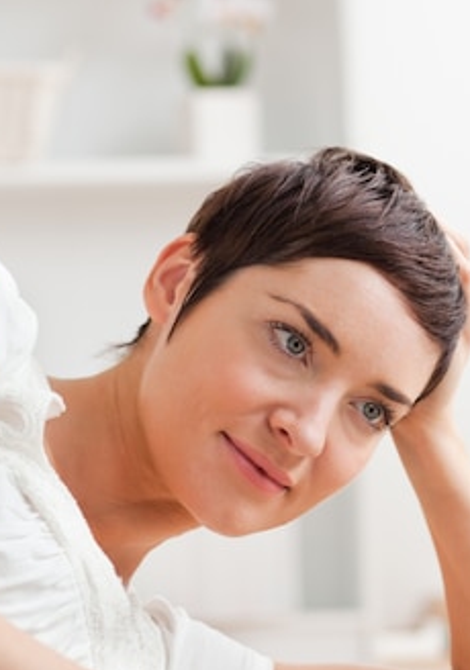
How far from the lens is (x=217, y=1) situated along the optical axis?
3871 millimetres

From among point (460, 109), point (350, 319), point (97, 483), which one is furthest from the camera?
point (460, 109)

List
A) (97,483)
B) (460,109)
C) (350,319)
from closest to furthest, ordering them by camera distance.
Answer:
(350,319)
(97,483)
(460,109)

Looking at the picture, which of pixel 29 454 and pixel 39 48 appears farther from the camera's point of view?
pixel 39 48

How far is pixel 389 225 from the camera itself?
4.41 ft

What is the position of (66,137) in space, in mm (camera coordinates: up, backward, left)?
(428, -4175, 365)

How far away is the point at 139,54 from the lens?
4.18m

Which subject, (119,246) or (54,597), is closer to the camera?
(54,597)

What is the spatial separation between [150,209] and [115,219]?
0.08 metres

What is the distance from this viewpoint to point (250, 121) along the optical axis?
12.9 ft

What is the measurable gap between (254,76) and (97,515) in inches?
109

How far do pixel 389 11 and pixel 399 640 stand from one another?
1.31m

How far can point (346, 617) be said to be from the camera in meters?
3.83

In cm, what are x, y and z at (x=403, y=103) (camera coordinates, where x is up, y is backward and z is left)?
(49, -401, -35)

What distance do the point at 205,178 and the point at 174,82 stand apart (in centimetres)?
36

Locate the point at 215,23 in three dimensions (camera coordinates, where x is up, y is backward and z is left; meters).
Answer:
(0.65, -3.99, 0.04)

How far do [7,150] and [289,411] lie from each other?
8.82 ft

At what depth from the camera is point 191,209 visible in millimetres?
4169

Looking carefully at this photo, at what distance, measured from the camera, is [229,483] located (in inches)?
52.3

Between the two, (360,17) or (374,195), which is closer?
(374,195)

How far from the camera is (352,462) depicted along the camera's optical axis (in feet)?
4.42

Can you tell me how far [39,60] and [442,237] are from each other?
2.88 m

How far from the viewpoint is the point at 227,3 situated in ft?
12.7
